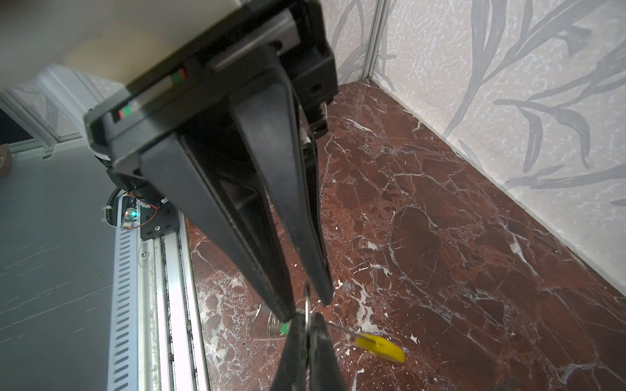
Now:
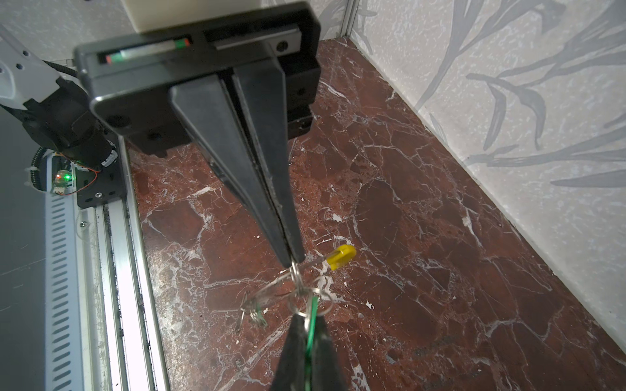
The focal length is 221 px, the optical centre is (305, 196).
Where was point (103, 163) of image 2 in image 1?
[162, 201]
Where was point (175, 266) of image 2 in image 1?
[220, 293]
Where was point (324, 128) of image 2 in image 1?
[353, 160]
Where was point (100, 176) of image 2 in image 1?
[159, 212]
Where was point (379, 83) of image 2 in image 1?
[403, 116]
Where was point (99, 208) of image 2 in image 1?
[157, 240]
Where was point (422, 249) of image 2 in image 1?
[467, 278]
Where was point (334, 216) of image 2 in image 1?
[369, 244]
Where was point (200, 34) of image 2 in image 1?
moved
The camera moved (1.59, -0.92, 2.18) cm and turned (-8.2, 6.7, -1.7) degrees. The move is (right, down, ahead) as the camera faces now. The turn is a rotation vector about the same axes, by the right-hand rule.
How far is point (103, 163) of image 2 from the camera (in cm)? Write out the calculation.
Same point in image 1: (162, 201)
Lens distortion: small
Without the rotation = (162, 201) rotated by (8.2, -6.7, 1.7) degrees = (121, 163)
Disparity in x = 121 - 103 = 18 px
Pixels from centre = 121 - 305 = -184 px
Depth = (focal length × move right - pixels from centre × move ahead) / disparity = (221 × 1.59 - (-184) × 2.18) / 18 = (351.39 - (-401.12)) / 18 = 752.51 / 18 = 41.8 cm
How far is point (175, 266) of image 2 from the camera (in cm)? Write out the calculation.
Same point in image 1: (220, 293)
Lens distortion: small, but non-square pixels can throw off triangulation
Estimated depth ≈ 36.6 cm
